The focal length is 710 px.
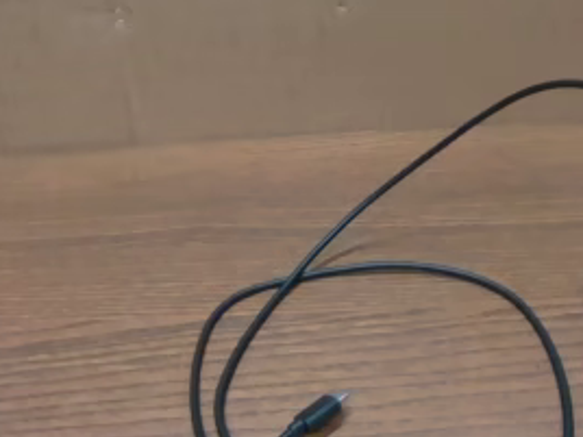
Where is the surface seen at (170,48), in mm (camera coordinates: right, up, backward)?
(-104, 148, -603)

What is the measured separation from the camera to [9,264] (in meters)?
0.49

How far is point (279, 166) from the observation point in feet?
1.92

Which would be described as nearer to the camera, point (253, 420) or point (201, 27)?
point (253, 420)

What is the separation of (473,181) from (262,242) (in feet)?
0.55

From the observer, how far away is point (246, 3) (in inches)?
22.80

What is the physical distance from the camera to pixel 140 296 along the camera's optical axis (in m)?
0.44

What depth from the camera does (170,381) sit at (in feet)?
1.23

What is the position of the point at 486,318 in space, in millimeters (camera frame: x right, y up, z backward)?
(108, -54, -394)

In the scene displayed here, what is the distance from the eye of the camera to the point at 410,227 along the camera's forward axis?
0.48m

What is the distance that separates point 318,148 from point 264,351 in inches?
10.01

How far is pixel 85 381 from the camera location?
380mm

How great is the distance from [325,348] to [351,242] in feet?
0.35

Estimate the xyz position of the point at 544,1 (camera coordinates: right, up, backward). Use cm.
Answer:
(20.9, 17.9, -56.2)

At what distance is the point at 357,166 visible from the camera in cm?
57.1

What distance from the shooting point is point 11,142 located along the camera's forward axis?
0.66 m

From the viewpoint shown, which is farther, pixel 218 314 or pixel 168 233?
pixel 168 233

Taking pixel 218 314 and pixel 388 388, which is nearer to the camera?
pixel 388 388

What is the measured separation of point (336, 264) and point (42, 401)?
188 millimetres

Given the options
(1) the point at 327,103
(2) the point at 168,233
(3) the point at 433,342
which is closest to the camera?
(3) the point at 433,342

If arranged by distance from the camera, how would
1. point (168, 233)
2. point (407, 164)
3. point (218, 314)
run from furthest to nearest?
1. point (407, 164)
2. point (168, 233)
3. point (218, 314)

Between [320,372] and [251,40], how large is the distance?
12.85 inches

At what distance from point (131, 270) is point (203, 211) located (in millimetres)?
83
